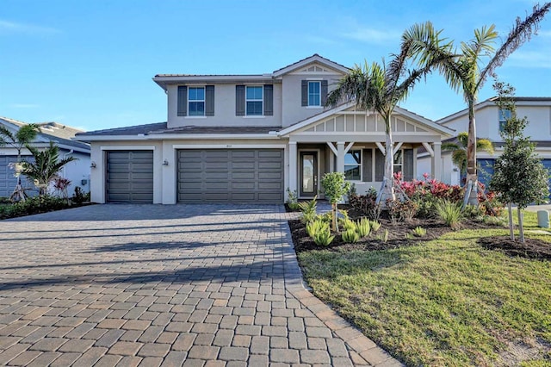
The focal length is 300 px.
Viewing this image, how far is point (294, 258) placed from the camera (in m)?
5.33

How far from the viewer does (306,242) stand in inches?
250

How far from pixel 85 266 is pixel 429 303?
499 centimetres

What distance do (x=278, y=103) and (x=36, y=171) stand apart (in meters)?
11.4

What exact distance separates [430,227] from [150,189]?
12.1 m

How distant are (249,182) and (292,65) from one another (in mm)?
6045

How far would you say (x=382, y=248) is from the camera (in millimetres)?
5684

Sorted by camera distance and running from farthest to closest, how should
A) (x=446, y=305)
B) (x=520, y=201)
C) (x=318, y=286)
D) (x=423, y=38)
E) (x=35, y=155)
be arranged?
(x=35, y=155) > (x=423, y=38) > (x=520, y=201) > (x=318, y=286) > (x=446, y=305)

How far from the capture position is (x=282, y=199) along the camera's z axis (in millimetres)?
14047

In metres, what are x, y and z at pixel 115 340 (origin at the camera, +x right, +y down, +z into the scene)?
(-1.42, 1.39, 2.70)

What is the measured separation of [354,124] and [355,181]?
3056 millimetres

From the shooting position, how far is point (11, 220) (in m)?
9.77

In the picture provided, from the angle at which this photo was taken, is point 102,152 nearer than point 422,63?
No

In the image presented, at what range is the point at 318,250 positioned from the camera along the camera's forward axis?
18.9ft

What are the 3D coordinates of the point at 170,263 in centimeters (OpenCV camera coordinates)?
(-174, 132, 505)

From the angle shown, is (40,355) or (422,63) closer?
(40,355)

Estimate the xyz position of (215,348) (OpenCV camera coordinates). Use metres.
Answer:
(-0.51, 1.40, 2.58)

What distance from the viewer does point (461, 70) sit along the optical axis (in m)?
9.20

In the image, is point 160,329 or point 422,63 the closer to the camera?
point 160,329

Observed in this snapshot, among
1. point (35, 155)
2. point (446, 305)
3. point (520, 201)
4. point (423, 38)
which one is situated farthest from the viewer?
point (35, 155)

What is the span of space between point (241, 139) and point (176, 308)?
11078 millimetres

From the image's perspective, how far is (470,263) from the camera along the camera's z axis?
4707 millimetres

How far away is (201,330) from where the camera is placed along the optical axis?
113 inches
